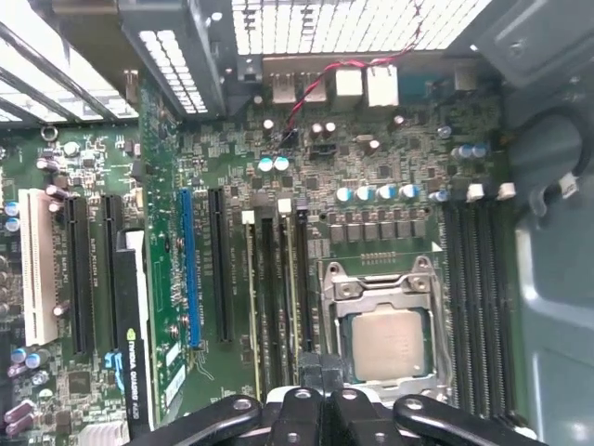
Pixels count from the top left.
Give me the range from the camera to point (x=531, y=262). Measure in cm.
About 23 cm.

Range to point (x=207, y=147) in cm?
About 22 cm.

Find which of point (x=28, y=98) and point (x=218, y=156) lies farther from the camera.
Point (x=218, y=156).

